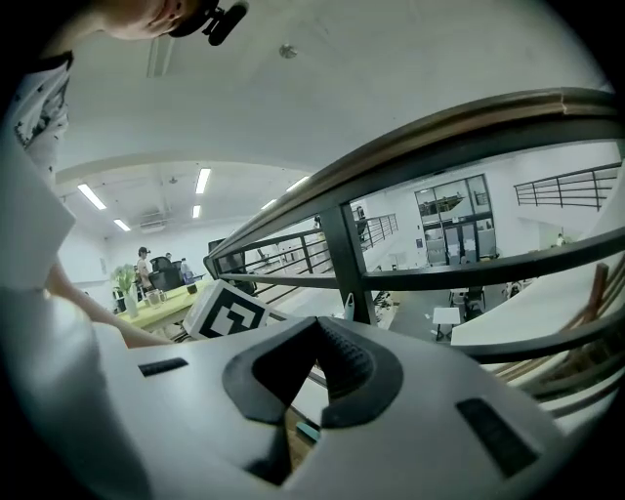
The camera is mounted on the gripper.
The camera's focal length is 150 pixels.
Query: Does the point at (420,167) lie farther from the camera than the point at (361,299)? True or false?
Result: false
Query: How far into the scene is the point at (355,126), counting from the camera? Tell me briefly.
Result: It's about 2.91 m away.
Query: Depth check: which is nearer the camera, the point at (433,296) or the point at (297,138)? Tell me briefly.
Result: The point at (297,138) is closer.
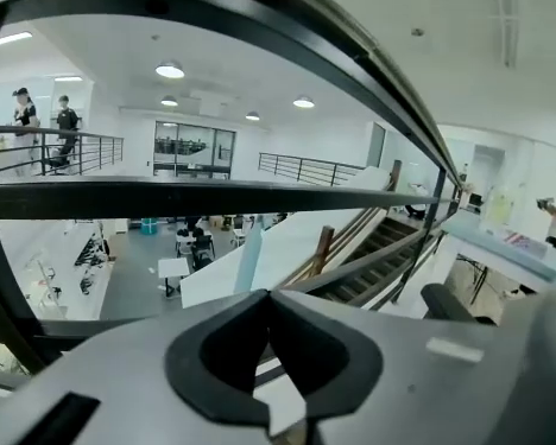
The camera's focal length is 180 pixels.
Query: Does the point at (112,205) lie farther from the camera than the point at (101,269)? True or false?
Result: false
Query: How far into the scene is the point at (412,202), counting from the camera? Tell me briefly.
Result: It's about 0.52 m away.
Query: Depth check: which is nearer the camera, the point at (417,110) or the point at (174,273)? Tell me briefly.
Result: The point at (417,110) is closer.
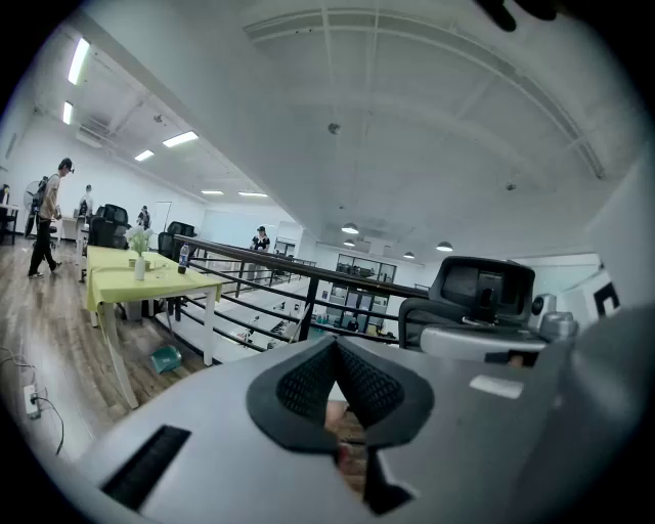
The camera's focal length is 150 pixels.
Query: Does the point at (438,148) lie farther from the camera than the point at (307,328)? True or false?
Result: true
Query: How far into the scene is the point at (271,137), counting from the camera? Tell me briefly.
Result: It's about 2.06 m away.
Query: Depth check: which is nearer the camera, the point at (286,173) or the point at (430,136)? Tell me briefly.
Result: The point at (430,136) is closer.
